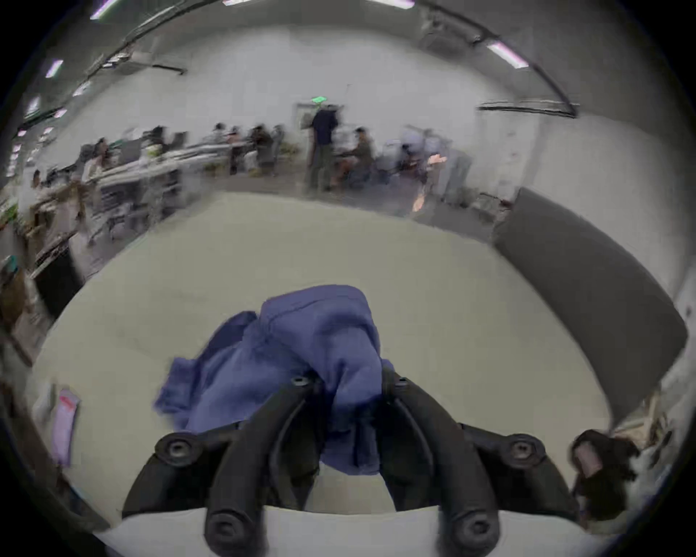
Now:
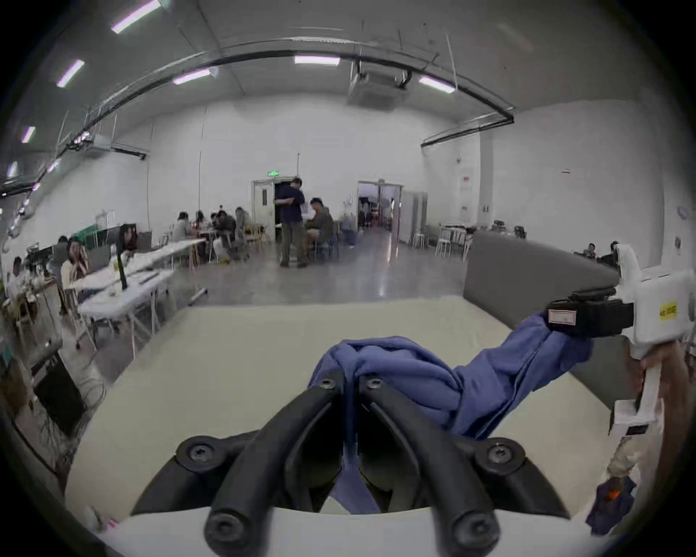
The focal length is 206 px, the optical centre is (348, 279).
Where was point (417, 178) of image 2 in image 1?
[465, 138]
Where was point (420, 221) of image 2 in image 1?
[458, 181]
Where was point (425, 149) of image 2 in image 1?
[480, 113]
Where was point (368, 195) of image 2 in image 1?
[411, 142]
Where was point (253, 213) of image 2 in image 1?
[292, 134]
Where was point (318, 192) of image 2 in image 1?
[364, 124]
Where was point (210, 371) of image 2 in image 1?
[238, 237]
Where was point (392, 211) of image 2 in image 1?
[431, 165]
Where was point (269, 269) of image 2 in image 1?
[297, 188]
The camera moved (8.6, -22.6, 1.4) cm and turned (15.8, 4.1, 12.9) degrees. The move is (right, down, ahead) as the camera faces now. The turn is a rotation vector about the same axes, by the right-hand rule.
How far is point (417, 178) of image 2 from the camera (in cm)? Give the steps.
Match in image 1: (465, 138)
Lens distortion: too large to triangulate
Depth by eye ≈ 685.4 cm
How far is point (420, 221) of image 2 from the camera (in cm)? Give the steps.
Match in image 1: (458, 181)
Lens distortion: too large to triangulate
Depth by eye ≈ 629.6 cm
